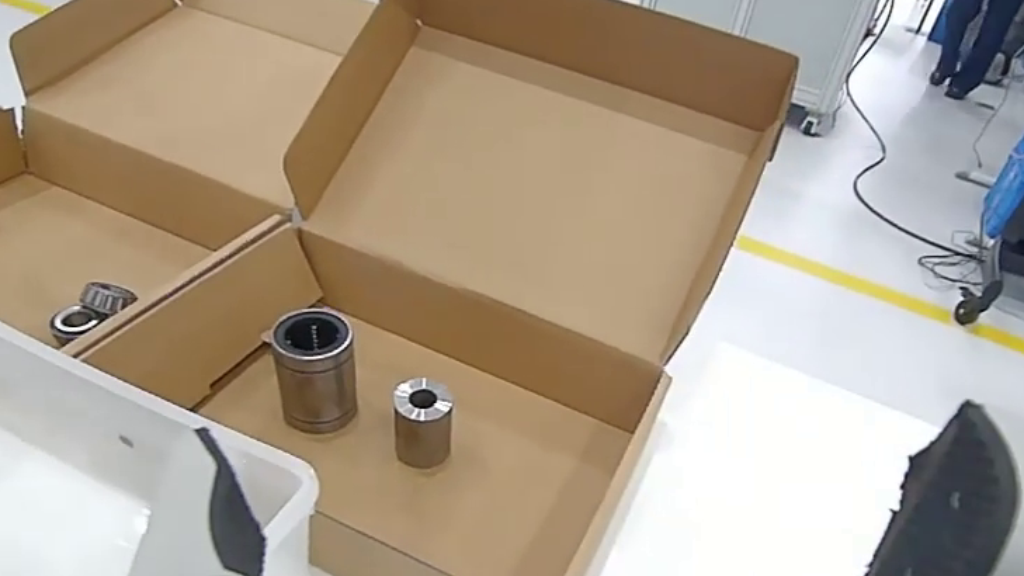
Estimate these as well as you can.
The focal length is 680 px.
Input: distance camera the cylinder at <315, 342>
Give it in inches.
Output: Approximately 17.5 inches
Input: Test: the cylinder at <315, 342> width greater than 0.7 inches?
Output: Yes
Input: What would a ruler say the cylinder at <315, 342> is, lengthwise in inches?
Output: Approximately 3.2 inches
